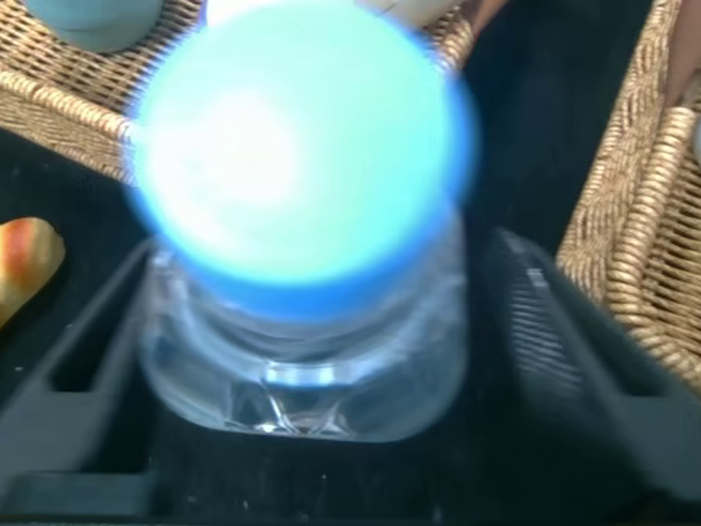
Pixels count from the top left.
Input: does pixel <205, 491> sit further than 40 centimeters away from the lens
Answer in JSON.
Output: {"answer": false}
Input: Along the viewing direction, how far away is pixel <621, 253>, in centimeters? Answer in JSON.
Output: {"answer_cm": 15.1}
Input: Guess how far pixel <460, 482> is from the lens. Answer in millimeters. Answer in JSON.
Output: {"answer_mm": 191}
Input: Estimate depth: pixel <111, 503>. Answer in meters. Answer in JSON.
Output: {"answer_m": 0.060}
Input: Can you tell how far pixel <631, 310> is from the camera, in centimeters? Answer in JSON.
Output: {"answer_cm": 14.4}
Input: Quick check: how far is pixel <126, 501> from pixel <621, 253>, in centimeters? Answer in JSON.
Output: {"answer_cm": 14.8}
